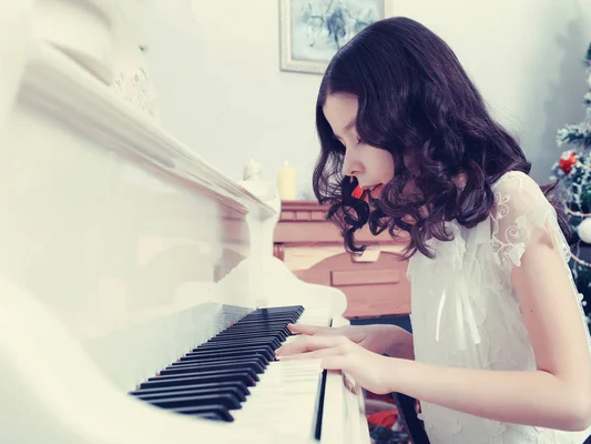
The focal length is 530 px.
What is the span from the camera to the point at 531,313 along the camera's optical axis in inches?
30.6

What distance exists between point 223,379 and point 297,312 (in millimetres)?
655

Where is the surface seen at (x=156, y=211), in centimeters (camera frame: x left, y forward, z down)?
(18, 68, -1)

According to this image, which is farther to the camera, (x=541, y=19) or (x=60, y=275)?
(x=541, y=19)

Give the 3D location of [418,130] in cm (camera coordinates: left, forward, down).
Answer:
(-22, 94, -16)

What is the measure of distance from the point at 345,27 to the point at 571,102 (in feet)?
4.70

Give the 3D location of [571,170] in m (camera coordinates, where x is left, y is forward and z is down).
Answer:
(-1.29, 2.49, -0.24)

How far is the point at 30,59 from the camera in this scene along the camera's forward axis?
278mm

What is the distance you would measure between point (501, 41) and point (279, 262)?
7.28 ft

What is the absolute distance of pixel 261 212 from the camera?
55.3 inches

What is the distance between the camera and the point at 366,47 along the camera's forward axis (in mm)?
951

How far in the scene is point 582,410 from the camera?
0.69 metres

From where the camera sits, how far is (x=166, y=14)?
96.7 inches

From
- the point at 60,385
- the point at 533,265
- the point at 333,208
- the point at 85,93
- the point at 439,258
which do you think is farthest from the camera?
the point at 333,208

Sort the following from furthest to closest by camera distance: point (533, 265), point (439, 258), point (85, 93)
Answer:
point (439, 258) > point (533, 265) > point (85, 93)

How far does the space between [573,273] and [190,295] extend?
222cm

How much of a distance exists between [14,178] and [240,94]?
2.23m

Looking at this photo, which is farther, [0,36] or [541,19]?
[541,19]

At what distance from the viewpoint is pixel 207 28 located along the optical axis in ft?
8.17

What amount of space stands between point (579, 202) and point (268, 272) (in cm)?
169

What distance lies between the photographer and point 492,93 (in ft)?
9.79

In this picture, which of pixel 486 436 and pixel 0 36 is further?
pixel 486 436

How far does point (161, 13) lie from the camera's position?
8.01 feet
